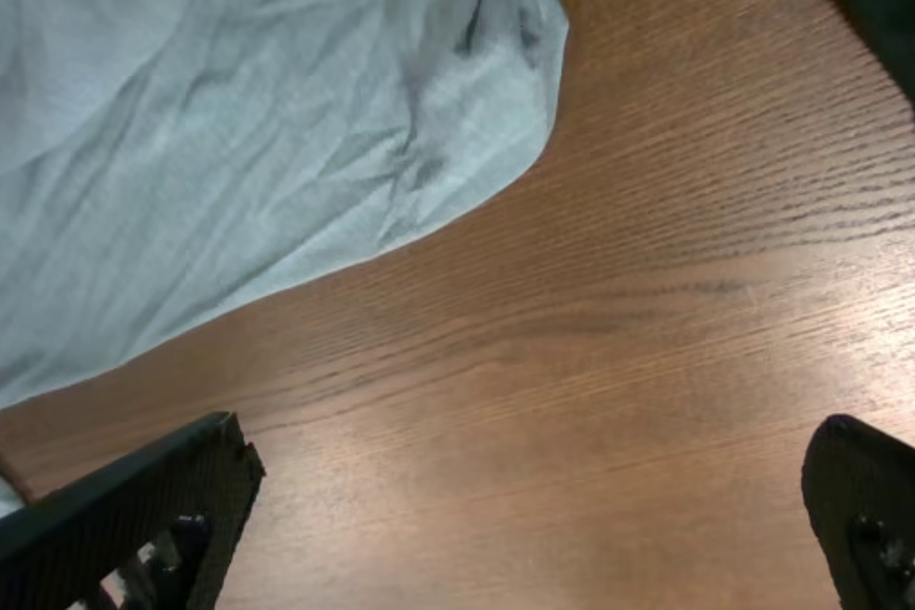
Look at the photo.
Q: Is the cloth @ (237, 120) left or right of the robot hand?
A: left
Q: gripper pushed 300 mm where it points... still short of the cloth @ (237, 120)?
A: no
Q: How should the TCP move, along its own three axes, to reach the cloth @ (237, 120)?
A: left 109 mm, then up 36 mm, then forward 151 mm
